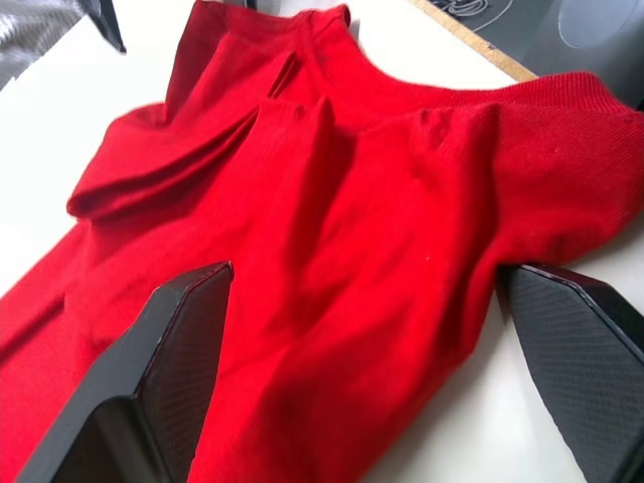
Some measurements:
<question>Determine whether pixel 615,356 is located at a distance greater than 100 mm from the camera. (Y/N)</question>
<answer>N</answer>
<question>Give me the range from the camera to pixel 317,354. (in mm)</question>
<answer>Its depth is about 99 mm.</answer>
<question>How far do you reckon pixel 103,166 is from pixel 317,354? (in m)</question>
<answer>Close to 0.148 m.</answer>
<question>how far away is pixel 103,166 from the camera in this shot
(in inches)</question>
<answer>Maybe 7.3 in.</answer>
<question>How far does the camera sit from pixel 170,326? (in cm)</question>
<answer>That's 6.6 cm.</answer>
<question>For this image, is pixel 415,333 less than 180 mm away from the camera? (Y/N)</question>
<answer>Y</answer>
